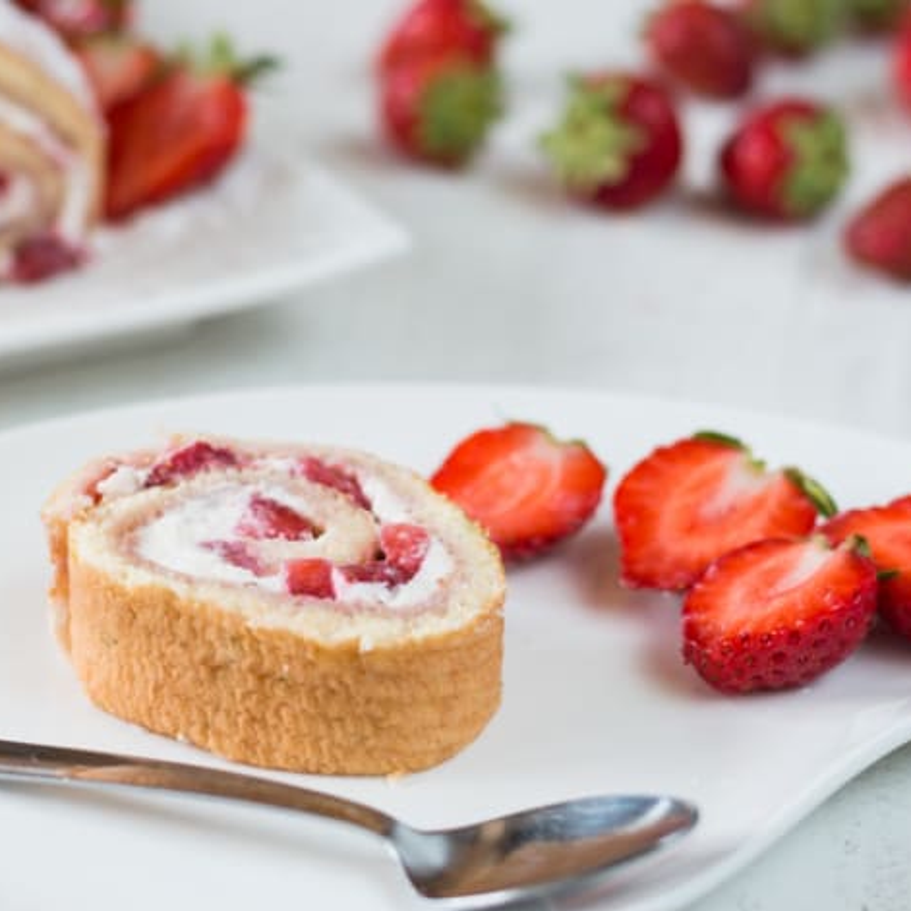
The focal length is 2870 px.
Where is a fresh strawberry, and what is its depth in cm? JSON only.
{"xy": [705, 509], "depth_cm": 52.0}
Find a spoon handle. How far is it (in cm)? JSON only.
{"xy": [84, 768], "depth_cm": 45.4}
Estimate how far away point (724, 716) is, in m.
0.476
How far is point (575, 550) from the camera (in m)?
0.533
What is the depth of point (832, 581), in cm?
48.0
